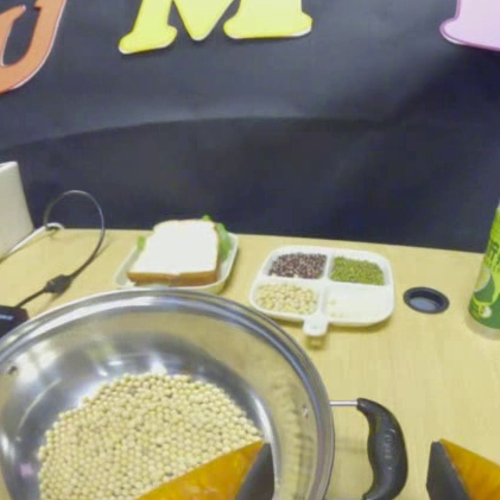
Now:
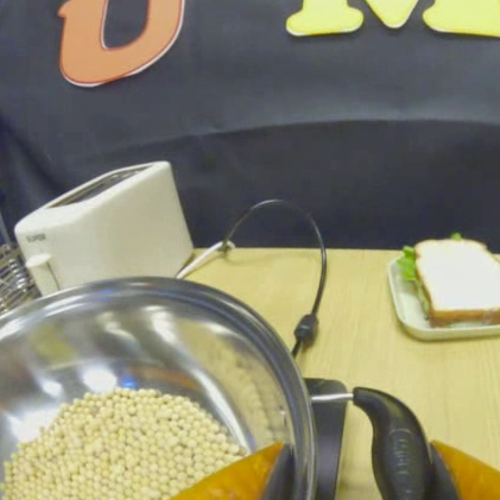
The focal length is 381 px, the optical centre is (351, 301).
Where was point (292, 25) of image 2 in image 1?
[123, 45]
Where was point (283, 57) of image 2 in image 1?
[116, 71]
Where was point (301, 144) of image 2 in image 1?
[118, 143]
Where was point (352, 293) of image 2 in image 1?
[106, 263]
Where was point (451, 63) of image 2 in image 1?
[243, 66]
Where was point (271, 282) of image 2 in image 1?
[66, 254]
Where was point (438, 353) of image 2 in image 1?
hidden
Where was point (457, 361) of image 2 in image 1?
hidden
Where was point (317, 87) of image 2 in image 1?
[134, 95]
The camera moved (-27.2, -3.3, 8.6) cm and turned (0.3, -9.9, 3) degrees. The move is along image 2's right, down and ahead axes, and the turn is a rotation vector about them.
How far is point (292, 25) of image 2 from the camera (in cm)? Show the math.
Same point in image 1: (123, 45)
Lens distortion: too large to triangulate
Estimated depth ~ 43.8 cm
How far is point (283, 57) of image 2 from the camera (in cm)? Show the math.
Same point in image 1: (116, 71)
Lens distortion: too large to triangulate
Estimated depth ~ 46.7 cm
